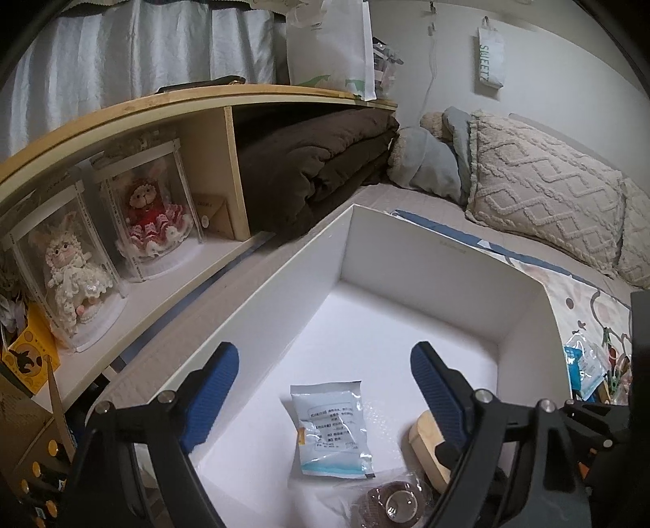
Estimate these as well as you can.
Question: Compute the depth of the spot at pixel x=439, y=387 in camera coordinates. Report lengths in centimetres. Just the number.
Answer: 7.8

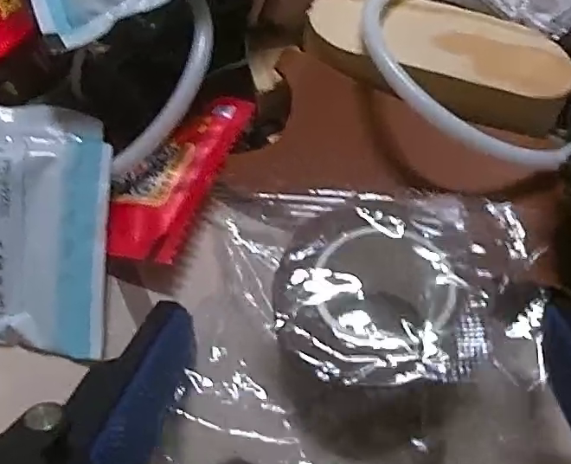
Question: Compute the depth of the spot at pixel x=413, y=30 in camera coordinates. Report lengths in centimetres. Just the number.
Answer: 15.2

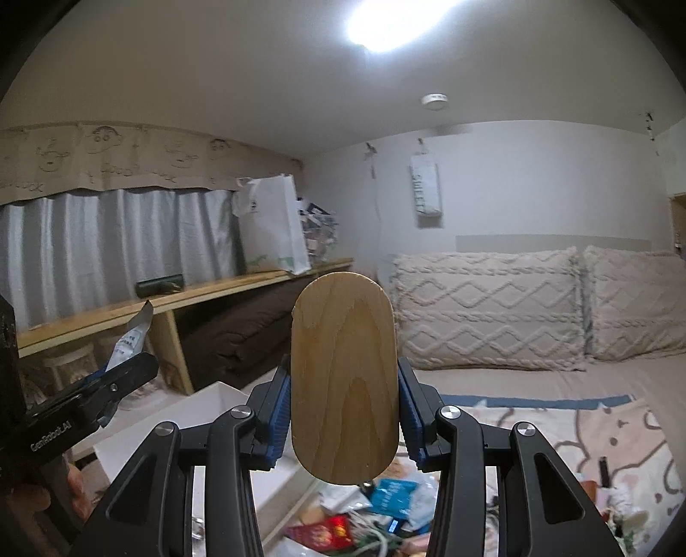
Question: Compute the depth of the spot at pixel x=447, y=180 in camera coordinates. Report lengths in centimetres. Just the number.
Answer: 112.6

